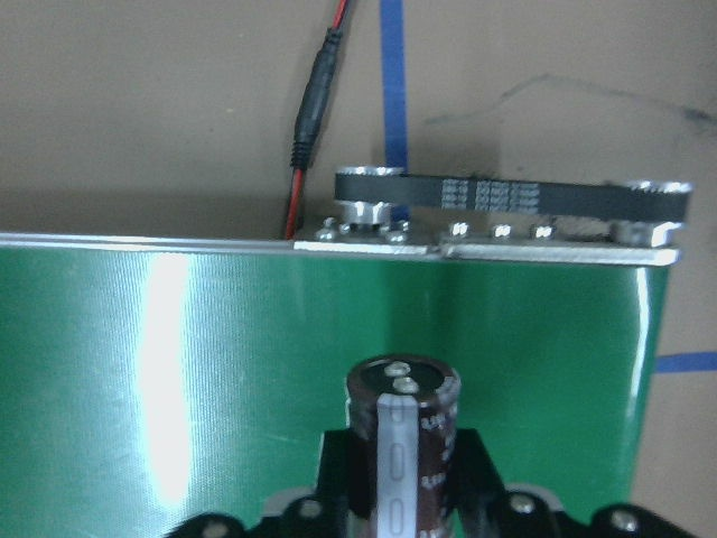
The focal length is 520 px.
<question>the depth at the spot at pixel <276, 19>? (in centimeters)</question>
<answer>Somewhere near 22.8 cm.</answer>
<question>the depth at the spot at pixel <482, 444>? (in centimeters)</question>
<answer>Somewhere near 14.5 cm.</answer>
<question>the depth at the spot at pixel <669, 293>? (in centimeters)</question>
<answer>Somewhere near 25.2 cm.</answer>
